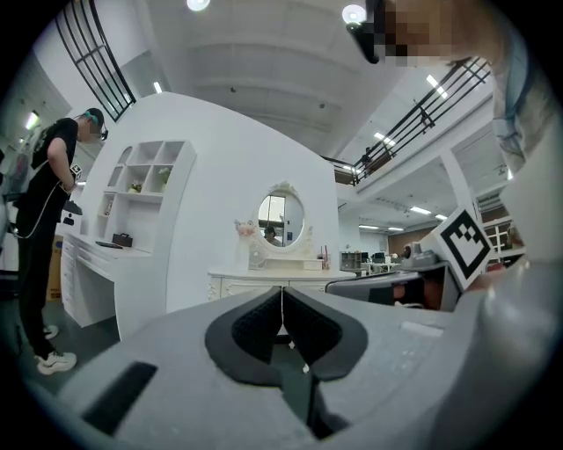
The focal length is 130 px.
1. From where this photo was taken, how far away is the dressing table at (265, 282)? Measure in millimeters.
728 mm
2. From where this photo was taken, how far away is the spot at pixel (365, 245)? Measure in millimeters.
5656 mm
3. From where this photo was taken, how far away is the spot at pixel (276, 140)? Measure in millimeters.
1512 mm
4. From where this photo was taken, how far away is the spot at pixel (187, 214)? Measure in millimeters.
1131 mm
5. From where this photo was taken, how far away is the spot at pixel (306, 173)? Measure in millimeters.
1479 mm
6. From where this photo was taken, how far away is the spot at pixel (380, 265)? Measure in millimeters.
5574 mm
